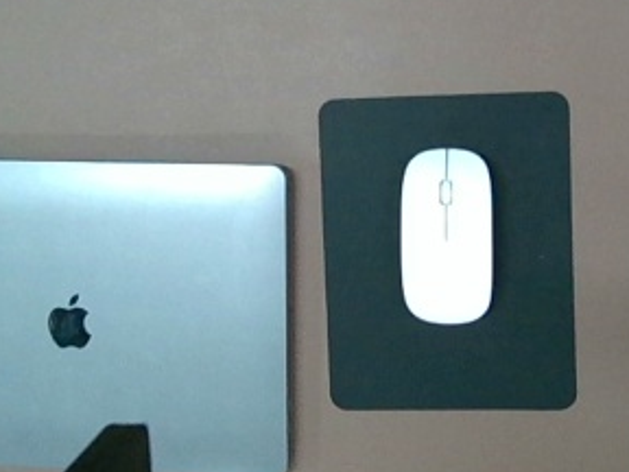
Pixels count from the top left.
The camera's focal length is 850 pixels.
Depth estimate for the spot at (512, 156), please. Give it in mm.
Answer: 537 mm.
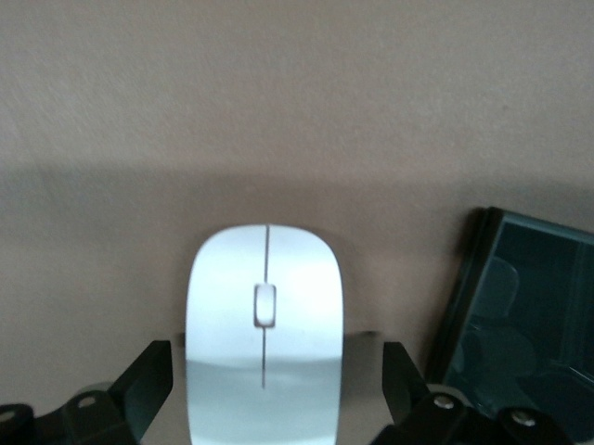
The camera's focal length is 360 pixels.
Depth estimate for the spot at (379, 20), please. Give it in mm.
Answer: 131 mm.
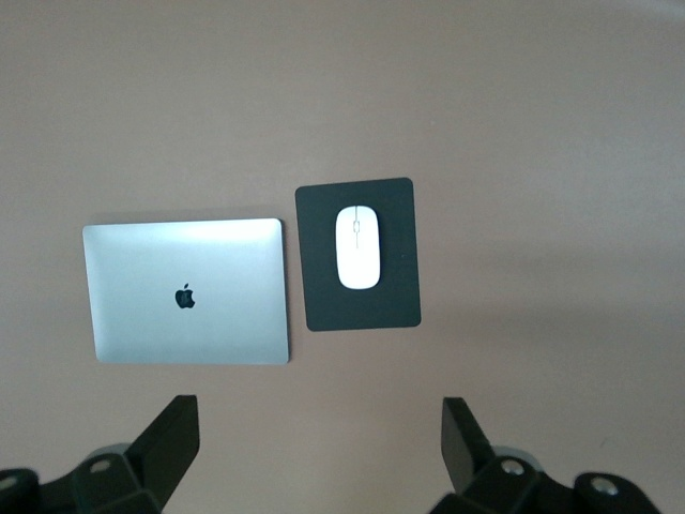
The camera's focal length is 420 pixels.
Depth estimate for the spot at (617, 323), please. Give it in mm.
Answer: 563 mm.
